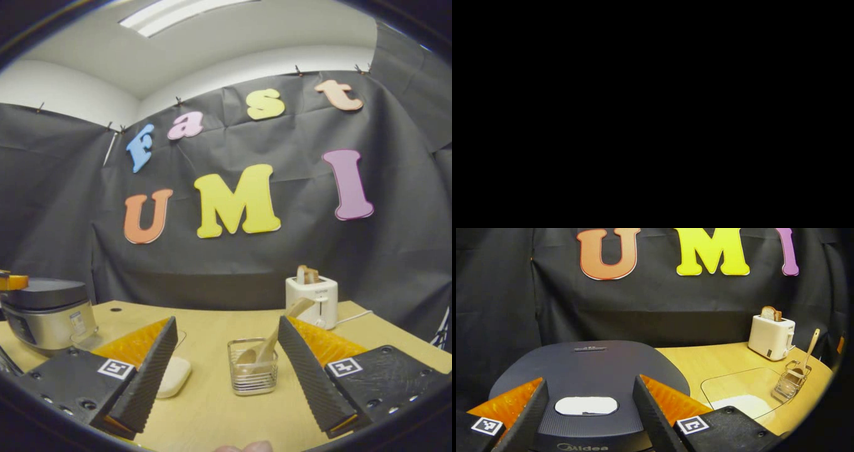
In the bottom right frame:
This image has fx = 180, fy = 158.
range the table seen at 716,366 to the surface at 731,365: 6.1 cm
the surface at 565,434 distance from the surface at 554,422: 1.7 cm
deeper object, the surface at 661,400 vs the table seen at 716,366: the table seen at 716,366
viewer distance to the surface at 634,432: 11.4 cm
